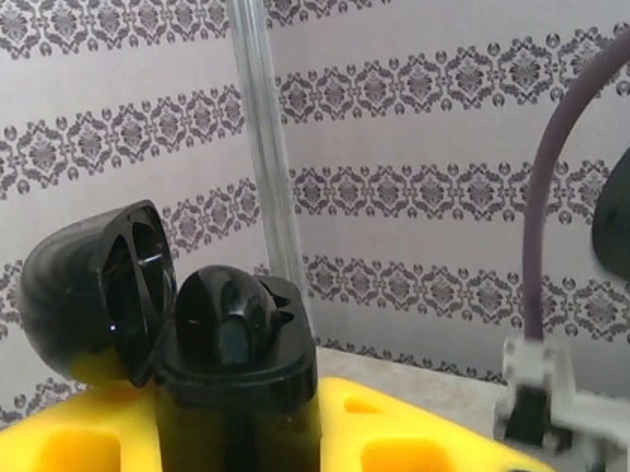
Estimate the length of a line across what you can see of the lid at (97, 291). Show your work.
Actual size: about 2.1 cm
Edges: (77, 223), (123, 379)
Size in the image = sqrt((123 - 77)^2 + (379 - 223)^2) = 163 px
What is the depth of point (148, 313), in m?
0.083
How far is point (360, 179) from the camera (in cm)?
79.2
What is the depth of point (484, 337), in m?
0.732
